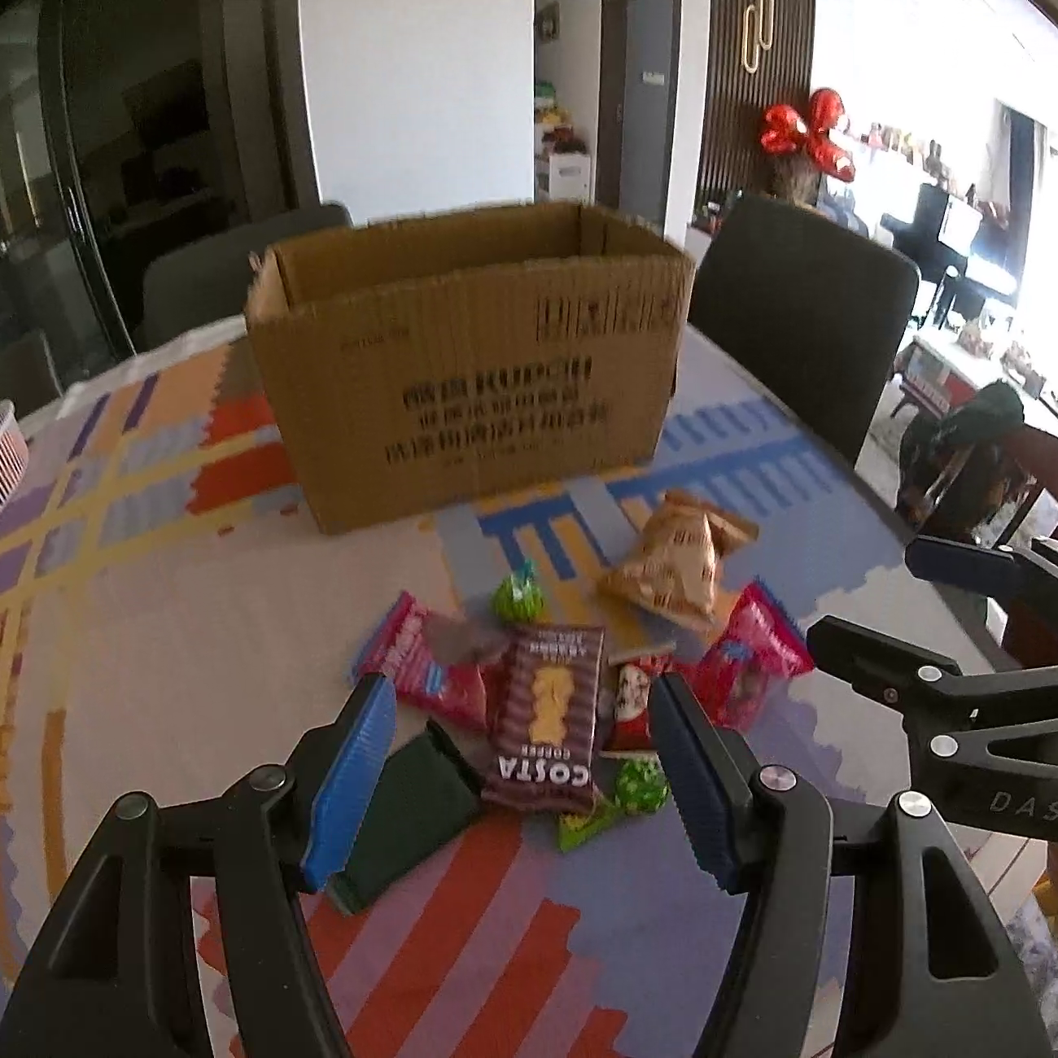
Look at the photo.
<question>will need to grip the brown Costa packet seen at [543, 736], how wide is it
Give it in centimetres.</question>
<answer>around 4.3 centimetres</answer>
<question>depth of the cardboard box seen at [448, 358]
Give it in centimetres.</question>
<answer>around 22.8 centimetres</answer>
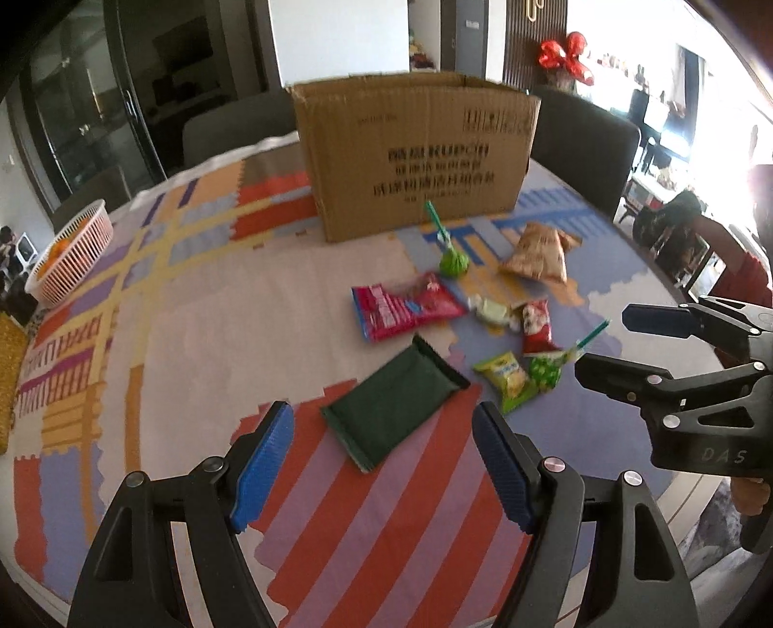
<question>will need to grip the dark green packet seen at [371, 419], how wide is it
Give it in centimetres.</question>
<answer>around 4.7 centimetres</answer>
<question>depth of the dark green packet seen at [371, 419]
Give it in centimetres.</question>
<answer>around 18.2 centimetres</answer>
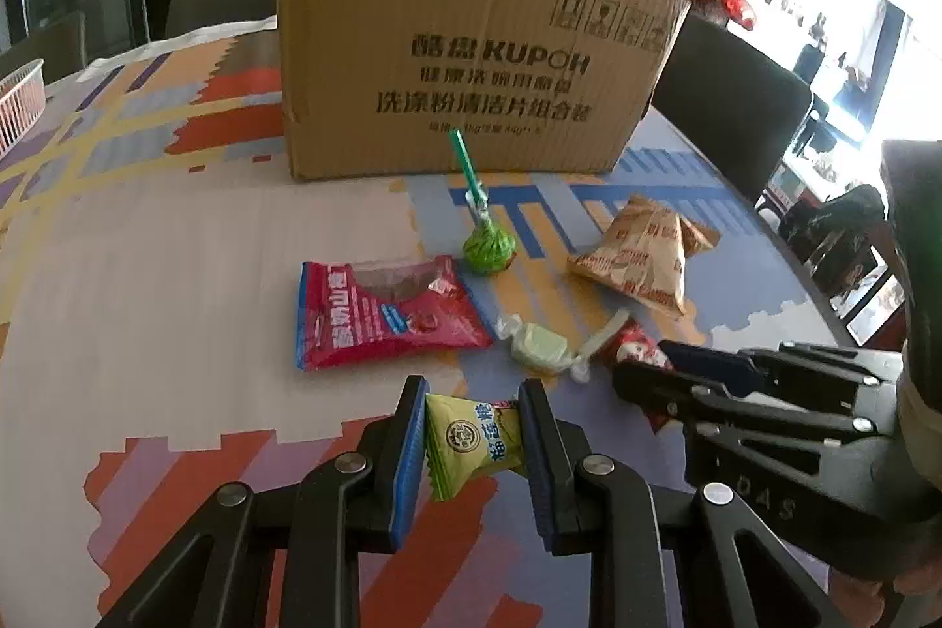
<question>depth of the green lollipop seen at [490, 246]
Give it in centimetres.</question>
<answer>around 19.0 centimetres</answer>
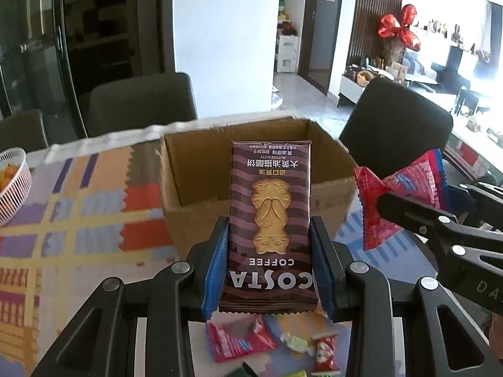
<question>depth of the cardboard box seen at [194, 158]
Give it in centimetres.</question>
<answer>around 35.0 centimetres</answer>
